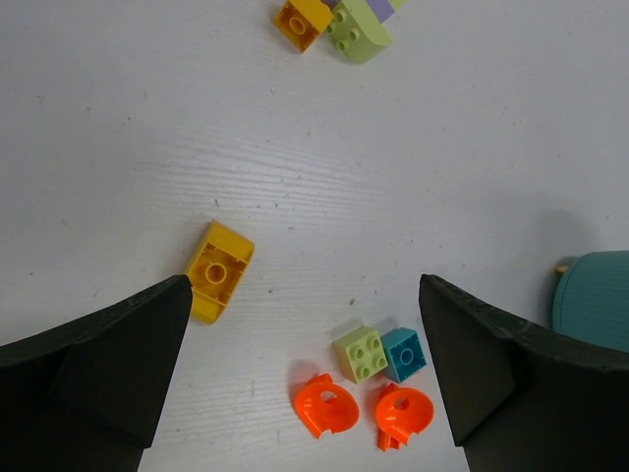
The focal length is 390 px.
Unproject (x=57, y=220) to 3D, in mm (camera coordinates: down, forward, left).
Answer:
(-12, 220, 150)

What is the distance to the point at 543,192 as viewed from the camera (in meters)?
0.430

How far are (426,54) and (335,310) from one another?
0.248 meters

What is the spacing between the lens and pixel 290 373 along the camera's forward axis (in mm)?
284

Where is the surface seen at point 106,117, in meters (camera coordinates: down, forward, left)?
(-0.076, 0.233, 0.129)

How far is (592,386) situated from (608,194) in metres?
0.560

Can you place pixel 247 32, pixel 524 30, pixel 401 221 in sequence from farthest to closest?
pixel 524 30 > pixel 401 221 > pixel 247 32

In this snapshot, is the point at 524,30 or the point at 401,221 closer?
the point at 401,221

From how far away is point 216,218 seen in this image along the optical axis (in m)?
0.262

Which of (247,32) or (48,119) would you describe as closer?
(48,119)

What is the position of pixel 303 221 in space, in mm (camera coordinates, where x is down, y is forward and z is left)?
(-15, 292, 11)

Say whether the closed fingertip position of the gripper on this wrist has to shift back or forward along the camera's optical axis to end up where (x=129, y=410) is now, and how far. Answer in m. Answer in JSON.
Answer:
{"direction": "back", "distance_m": 0.046}

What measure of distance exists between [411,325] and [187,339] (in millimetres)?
189

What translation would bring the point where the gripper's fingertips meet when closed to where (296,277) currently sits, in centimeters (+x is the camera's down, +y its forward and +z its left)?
(1.1, 13.8, 1.0)

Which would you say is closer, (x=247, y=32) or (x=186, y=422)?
(x=186, y=422)

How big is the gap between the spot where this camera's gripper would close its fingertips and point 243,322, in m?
0.134

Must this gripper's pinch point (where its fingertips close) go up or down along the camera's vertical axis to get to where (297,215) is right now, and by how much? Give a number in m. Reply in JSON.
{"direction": "up", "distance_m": 0.036}

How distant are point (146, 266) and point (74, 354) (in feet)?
0.559

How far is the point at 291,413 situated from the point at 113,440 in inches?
8.13

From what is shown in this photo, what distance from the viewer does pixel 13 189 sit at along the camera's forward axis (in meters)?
0.211

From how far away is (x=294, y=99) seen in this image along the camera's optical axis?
29.1cm

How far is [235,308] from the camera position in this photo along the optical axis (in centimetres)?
26.6

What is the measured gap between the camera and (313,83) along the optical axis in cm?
29.9

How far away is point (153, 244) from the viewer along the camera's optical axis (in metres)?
0.243

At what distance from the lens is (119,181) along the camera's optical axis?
23.5cm

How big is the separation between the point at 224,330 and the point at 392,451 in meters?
0.185

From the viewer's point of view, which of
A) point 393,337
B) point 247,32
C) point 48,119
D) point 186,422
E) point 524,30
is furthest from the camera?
point 524,30
